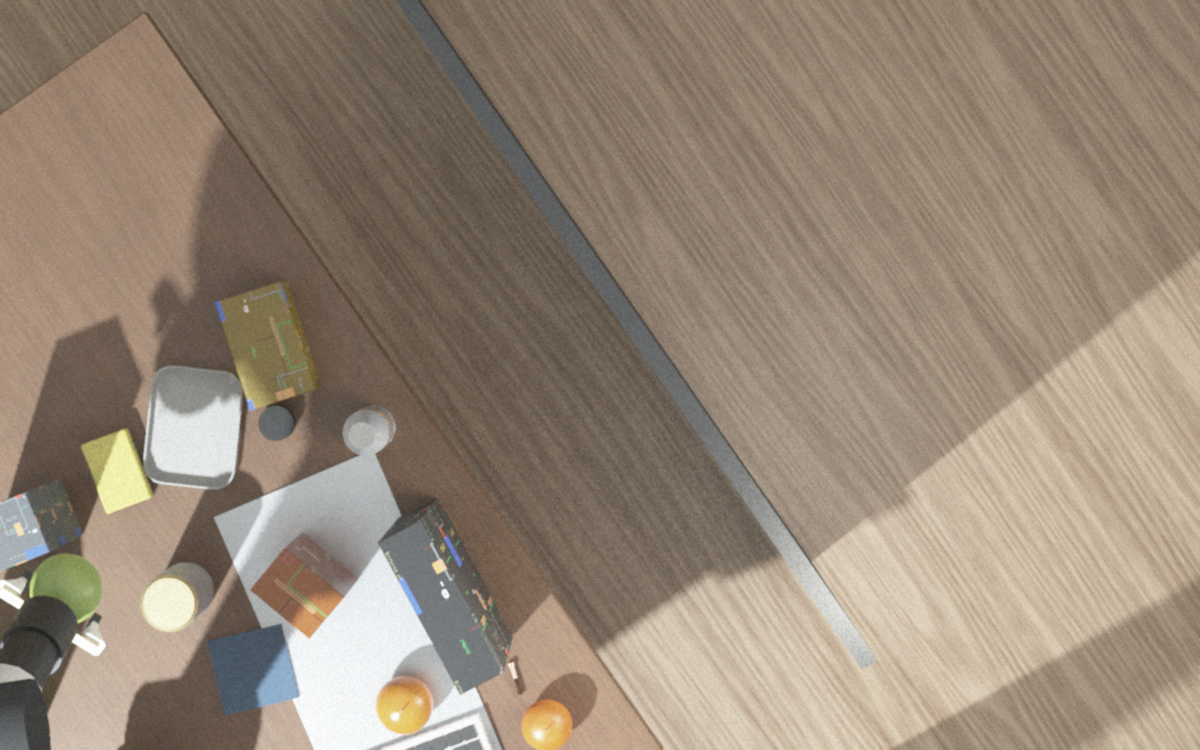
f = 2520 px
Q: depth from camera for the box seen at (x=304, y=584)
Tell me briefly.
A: Somewhere near 2.83 m.
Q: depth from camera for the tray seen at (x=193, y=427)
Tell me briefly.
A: Somewhere near 2.98 m.
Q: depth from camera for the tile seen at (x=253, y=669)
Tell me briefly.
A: Somewhere near 2.99 m.
